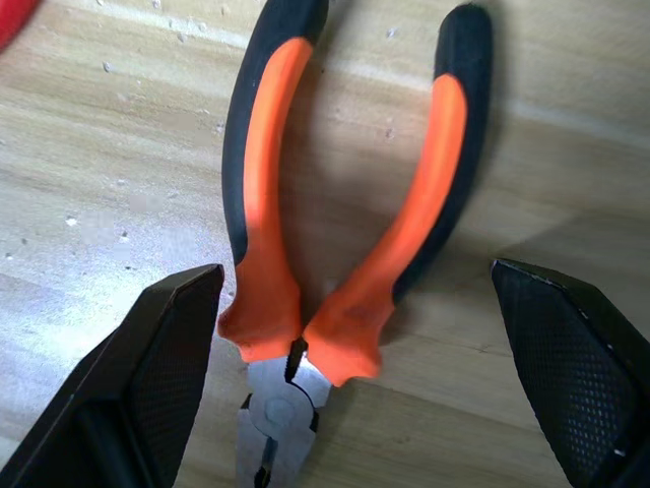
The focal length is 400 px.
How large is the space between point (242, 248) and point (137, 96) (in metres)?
0.052

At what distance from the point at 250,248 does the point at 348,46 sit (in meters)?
0.056

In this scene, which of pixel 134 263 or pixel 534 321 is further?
pixel 134 263

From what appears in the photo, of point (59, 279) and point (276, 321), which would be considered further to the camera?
point (59, 279)

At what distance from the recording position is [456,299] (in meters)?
0.106

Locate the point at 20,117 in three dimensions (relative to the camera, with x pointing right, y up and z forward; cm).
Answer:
(-8.5, 3.6, 11.2)

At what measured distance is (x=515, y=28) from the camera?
0.310 feet

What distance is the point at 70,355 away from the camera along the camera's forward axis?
123 mm

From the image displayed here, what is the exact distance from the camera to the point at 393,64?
100mm

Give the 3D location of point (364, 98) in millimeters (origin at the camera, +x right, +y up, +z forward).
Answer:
(11, 37, 102)

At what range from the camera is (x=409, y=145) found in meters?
0.103

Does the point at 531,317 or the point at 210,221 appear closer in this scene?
the point at 531,317

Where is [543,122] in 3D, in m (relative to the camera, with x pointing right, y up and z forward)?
(0.055, 0.030, 0.098)

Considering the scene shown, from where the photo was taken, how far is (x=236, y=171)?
94 millimetres

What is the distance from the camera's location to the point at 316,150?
105mm

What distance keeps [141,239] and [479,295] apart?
95mm

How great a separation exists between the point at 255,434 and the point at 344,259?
52mm

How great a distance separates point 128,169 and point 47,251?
37mm

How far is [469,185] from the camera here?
0.093 m

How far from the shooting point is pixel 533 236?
0.336 feet

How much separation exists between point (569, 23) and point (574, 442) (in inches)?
3.59
